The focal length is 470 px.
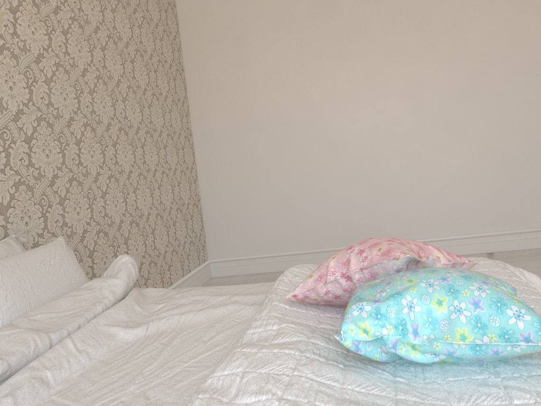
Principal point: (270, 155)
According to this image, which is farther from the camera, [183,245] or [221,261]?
[221,261]

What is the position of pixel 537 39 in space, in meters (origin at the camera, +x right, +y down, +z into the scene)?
(2.08, -0.91, 3.64)

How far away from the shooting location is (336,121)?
392 cm

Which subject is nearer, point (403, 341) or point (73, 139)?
point (403, 341)

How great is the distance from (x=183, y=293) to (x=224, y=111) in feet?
8.66

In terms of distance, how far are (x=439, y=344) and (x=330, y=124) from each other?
3214 millimetres

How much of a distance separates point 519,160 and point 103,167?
121 inches

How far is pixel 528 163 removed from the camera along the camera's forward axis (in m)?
3.65

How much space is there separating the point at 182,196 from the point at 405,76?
6.74ft

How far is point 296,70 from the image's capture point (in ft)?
13.1

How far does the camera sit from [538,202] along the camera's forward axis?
3.63m

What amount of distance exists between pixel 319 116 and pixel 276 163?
54cm

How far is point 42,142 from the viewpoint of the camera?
2.13 m

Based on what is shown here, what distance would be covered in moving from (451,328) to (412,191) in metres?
3.14

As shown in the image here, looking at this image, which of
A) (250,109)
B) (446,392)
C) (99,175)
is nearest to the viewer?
(446,392)

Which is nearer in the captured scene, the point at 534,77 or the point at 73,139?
the point at 73,139

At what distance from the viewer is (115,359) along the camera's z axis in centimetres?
110

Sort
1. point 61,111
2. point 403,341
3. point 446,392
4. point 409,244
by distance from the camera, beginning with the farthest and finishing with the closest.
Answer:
point 61,111, point 409,244, point 403,341, point 446,392

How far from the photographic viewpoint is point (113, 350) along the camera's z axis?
3.81ft

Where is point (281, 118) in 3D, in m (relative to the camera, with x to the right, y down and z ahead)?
(0.10, -0.32, 4.00)

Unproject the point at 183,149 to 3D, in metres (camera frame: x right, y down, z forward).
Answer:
(-0.72, -0.05, 3.86)

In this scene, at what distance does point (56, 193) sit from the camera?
2178mm

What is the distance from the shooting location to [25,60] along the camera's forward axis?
209 cm
